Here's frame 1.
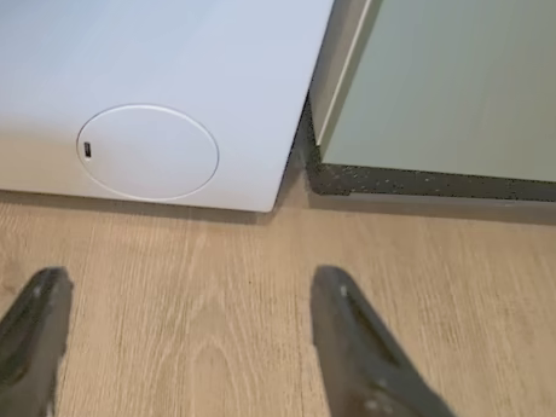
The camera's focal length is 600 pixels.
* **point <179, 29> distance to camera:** 368 millimetres
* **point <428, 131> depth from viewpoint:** 488 millimetres
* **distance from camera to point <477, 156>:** 519 millimetres
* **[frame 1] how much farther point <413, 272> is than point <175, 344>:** 93 millimetres
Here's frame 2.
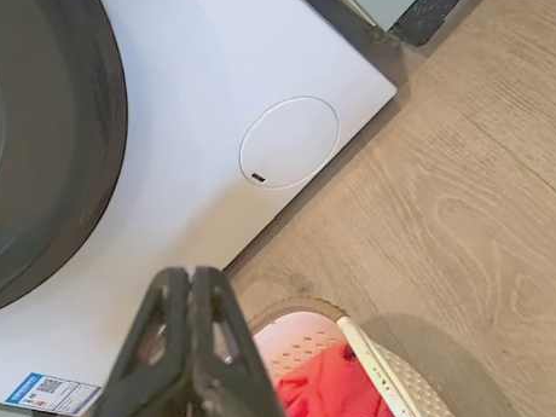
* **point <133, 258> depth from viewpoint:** 651 millimetres
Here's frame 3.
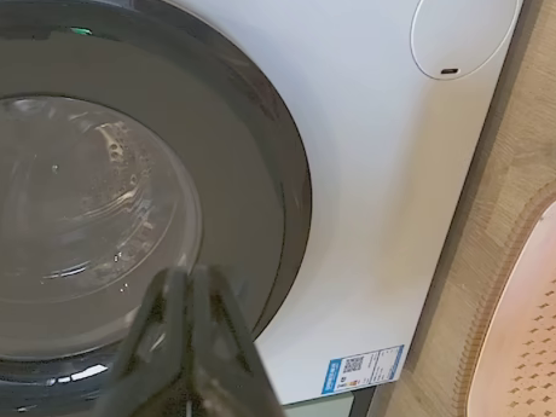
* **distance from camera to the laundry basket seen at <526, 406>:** 553 millimetres
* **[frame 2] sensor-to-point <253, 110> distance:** 591 millimetres
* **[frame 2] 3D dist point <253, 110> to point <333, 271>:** 196 millimetres
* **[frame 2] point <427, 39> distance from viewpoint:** 668 millimetres
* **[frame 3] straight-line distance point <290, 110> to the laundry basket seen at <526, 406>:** 328 millimetres
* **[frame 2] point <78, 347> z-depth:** 711 millimetres
